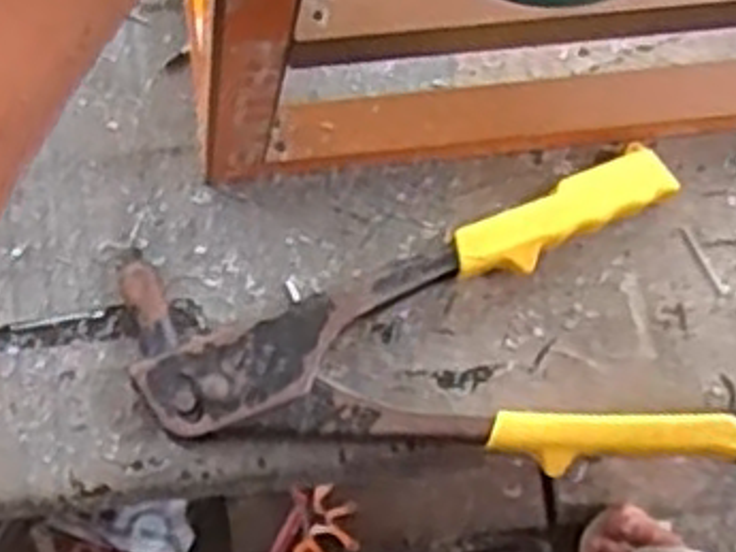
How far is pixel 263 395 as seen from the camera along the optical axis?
0.502 metres

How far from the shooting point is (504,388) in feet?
1.783

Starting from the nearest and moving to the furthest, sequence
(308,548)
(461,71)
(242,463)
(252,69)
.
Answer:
(252,69), (242,463), (461,71), (308,548)

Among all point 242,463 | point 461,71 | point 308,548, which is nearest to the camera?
point 242,463

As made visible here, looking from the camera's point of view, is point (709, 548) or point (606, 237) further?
point (709, 548)

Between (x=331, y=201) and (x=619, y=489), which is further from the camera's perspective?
(x=619, y=489)

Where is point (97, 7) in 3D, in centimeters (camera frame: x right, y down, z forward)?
(-4.5, -4.5, 20.5)

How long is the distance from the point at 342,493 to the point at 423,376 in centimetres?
77.0

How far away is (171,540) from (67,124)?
0.804 metres

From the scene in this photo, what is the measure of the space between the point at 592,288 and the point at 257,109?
189 millimetres

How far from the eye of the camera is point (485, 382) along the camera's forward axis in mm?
543

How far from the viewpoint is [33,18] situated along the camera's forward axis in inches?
7.74

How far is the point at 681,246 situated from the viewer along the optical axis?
0.571 metres

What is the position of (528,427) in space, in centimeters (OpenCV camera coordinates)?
(6.5, 6.2, 52.2)

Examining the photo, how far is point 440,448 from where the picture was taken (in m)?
0.538

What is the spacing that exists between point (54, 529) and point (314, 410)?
83.2cm

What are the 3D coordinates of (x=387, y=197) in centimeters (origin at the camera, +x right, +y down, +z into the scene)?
(0.8, -3.5, 55.8)

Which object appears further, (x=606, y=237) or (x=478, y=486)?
(x=478, y=486)

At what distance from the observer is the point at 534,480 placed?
132.9 centimetres

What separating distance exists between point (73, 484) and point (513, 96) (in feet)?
0.842

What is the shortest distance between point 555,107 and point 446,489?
2.672ft

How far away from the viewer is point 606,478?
4.364ft

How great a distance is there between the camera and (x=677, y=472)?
52.52 inches
